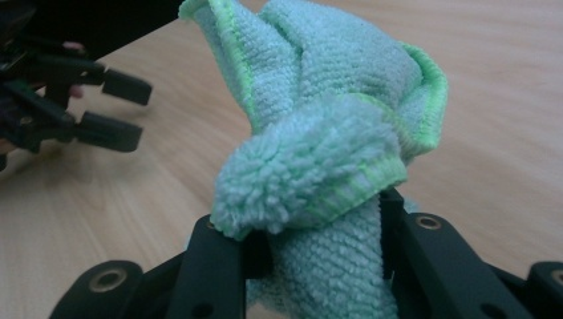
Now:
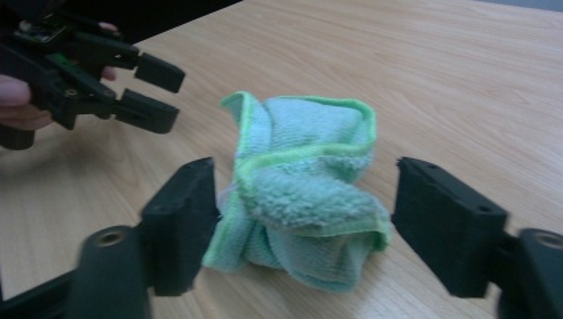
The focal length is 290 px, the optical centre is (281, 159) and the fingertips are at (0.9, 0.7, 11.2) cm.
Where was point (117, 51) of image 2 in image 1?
[82, 69]
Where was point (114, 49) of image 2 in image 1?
[79, 68]
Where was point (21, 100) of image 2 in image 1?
out of view
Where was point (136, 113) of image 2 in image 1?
[98, 135]
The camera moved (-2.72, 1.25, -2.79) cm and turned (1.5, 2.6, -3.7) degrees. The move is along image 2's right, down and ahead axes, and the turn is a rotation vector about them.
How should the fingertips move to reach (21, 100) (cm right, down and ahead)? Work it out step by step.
Same point in image 1: out of view, so can't triangulate
Depth ≈ 18.2 cm
Right of the camera ≈ -16.5 cm
Down from the camera ≈ -3.7 cm
Offset = (right, down, depth) - fingertips = (-16.5, -3.7, 18.2) - (0.9, 0.7, 11.2) = (-17.4, -4.4, 7.0) cm
Between the fingers? no
